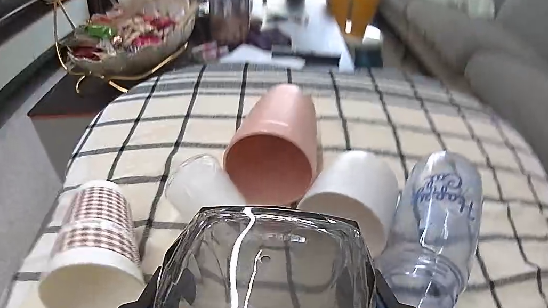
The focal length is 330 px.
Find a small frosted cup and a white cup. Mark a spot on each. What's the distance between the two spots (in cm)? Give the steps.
Small frosted cup: at (200, 186), depth ≈ 23.6 cm
White cup: at (354, 196), depth ≈ 20.4 cm
Offset across the image ≈ 10.5 cm
Depth offset = 23.6 − 20.4 = 3.2 cm
Distance = √(offset across the image² + depth offset²) = √(10.5² + 3.2²) = 11.0 cm
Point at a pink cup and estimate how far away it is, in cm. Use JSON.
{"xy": [277, 154], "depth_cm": 25.0}
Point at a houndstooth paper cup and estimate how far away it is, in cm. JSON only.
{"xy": [93, 250], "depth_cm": 16.8}
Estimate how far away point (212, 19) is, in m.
0.709
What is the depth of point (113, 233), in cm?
19.1
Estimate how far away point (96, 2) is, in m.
1.774
